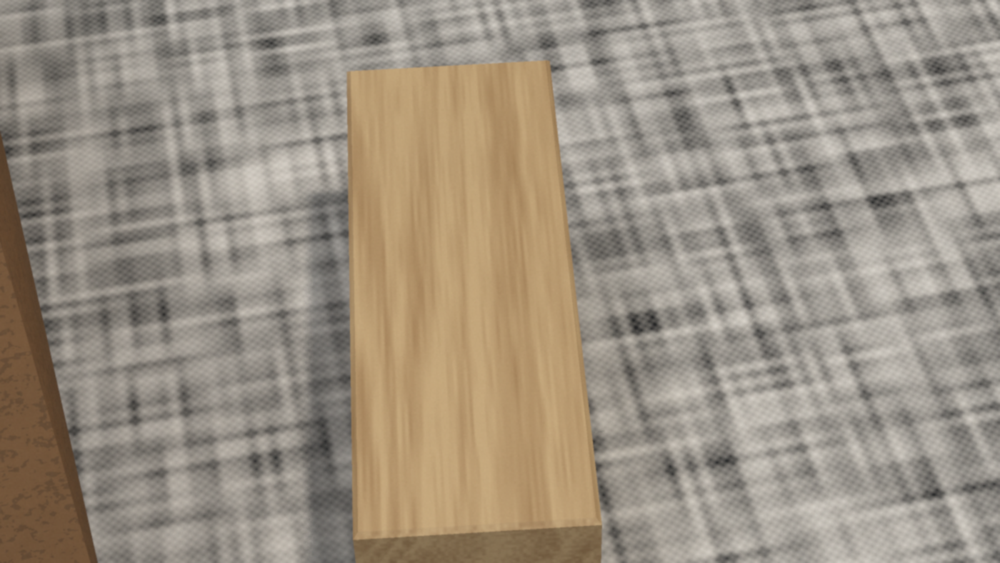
Q1. Now determine: pixel (612, 260) or pixel (384, 240), which is farther from the camera?
A. pixel (384, 240)
B. pixel (612, 260)
A1. B.

Q2. Pixel (24, 258) and the block @ (464, 323): distance?
A. 14.1 cm
B. 7.9 cm
A2. A.

Q3. Verify: pixel (24, 258) has smaller depth from the camera than pixel (571, 527).
A. Yes
B. No
A3. B.

